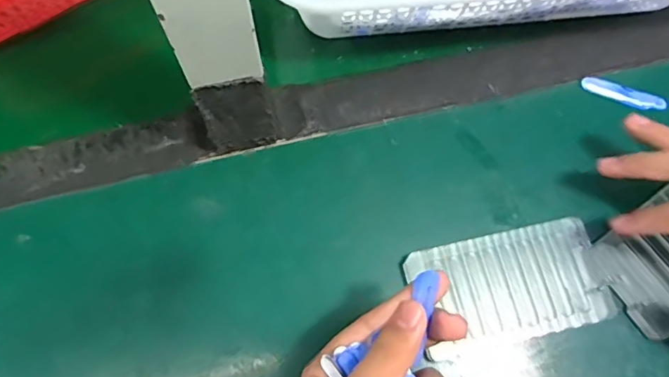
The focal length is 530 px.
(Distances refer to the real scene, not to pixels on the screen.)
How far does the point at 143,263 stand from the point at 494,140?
261 mm

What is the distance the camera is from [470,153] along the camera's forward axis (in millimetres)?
380

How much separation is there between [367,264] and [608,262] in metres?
0.159

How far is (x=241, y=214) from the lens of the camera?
0.360 m

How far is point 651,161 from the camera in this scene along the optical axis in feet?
1.044

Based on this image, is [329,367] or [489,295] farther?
[489,295]

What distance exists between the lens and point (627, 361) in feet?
1.116

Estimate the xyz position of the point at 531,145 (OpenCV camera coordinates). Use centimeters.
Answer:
(14.5, -3.2, 38.5)

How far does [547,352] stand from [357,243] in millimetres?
138

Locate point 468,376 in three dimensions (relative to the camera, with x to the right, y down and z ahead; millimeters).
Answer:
(82, 115, 327)

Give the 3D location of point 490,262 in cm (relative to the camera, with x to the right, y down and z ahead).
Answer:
(10.2, 4.8, 34.6)

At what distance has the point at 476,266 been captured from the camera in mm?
345

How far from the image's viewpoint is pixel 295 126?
1.242ft

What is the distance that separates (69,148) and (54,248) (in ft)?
0.240

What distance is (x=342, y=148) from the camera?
14.85 inches

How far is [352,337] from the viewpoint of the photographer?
272 millimetres

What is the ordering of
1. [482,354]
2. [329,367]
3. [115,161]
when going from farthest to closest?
[115,161] > [482,354] > [329,367]

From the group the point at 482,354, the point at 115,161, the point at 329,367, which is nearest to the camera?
the point at 329,367

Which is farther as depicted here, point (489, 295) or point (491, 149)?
point (491, 149)

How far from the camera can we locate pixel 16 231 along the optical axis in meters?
0.355

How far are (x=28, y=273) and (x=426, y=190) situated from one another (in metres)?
0.273

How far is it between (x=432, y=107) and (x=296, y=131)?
0.339ft
